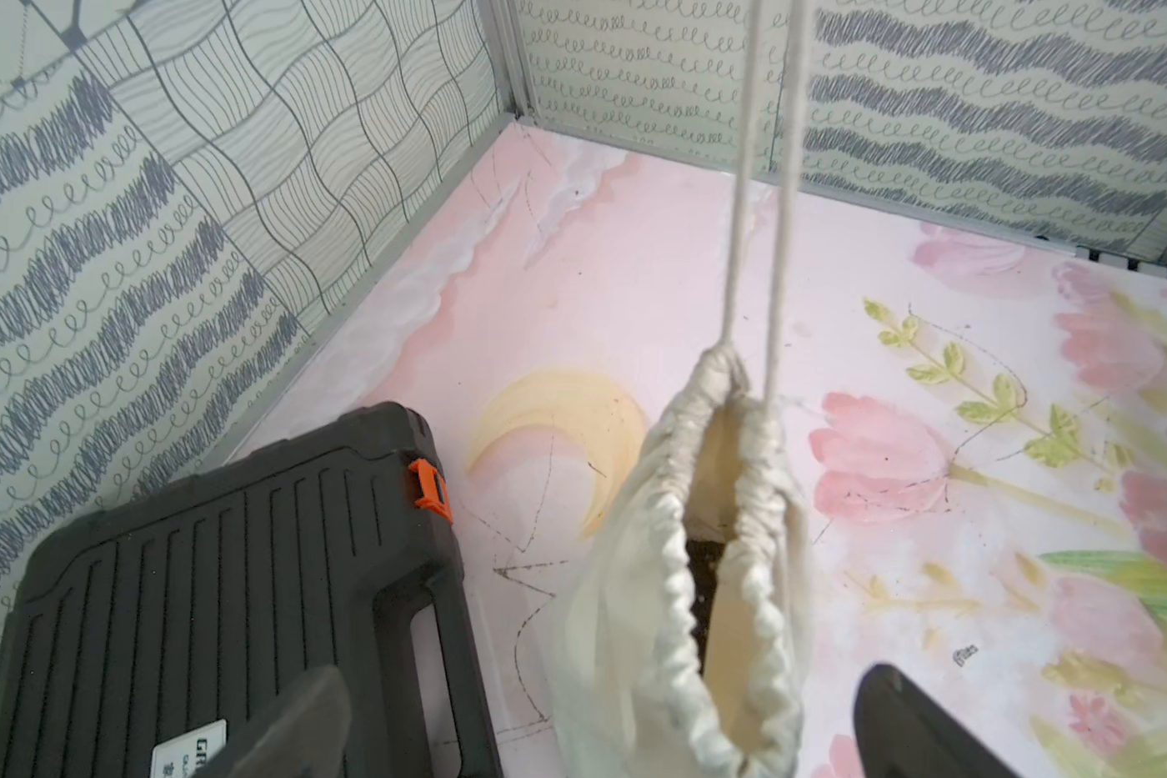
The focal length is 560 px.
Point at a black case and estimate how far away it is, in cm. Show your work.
Location: (273, 569)
Opposite edges: (2, 648), (474, 648)
Apparent span = 474 - 2 = 472 px
Physical span ≈ 29.4 cm
Distance from the camera = focal length × physical span / apparent span = 560 × 29.4 / 472 = 34.9 cm
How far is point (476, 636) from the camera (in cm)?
39.4
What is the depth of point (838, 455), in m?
0.43
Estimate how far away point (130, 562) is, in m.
0.37
